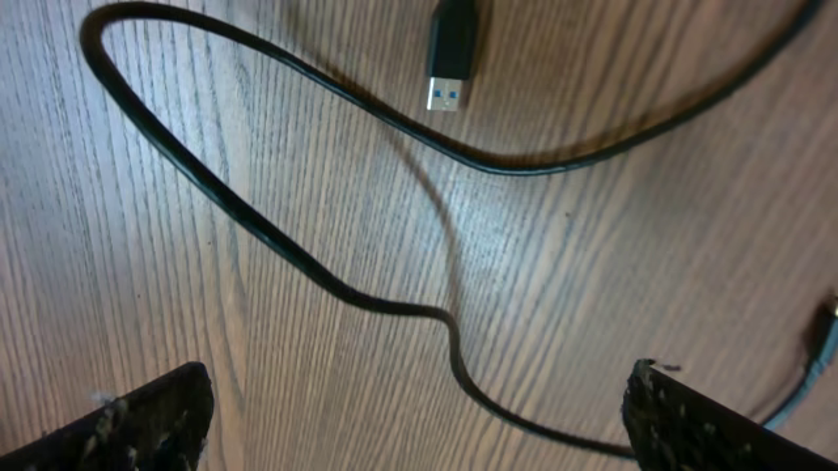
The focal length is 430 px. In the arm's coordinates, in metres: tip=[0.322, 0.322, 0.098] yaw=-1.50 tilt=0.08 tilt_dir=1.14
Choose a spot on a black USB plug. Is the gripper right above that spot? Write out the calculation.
Black USB plug: pixel (449, 80)
Where the gripper would land: (435, 216)
Offset right in the picture ≈ 0.004 m
Offset up in the picture ≈ 0.058 m
Picture right, in the arm's axes = (cos(yaw), sin(yaw)) = (cos(-1.50), sin(-1.50)) = (0.071, -0.997)
Picture up, in the arm's axes = (-sin(yaw), cos(yaw)) = (0.997, 0.071)
Move = offset right × picture right + offset up × picture up = 0.004 × (0.071, -0.997) + 0.058 × (0.997, 0.071) = (0.058, 0.000) m
New position = tip + move = (0.322, 0.322) + (0.058, 0.000) = (0.380, 0.322) m
Distance to move = √(0.058² + 0.000²) = 0.058 m
Lined up (within 0.02 m)? 0.058 ≥ 0.02, so no
